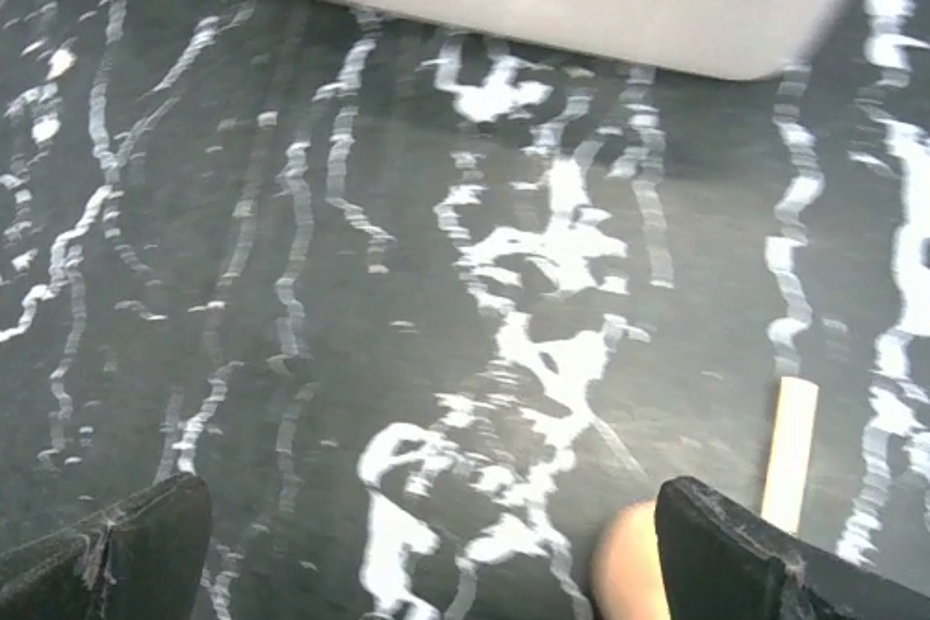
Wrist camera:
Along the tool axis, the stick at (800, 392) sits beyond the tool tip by 2.3in.
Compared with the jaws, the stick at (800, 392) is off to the right.
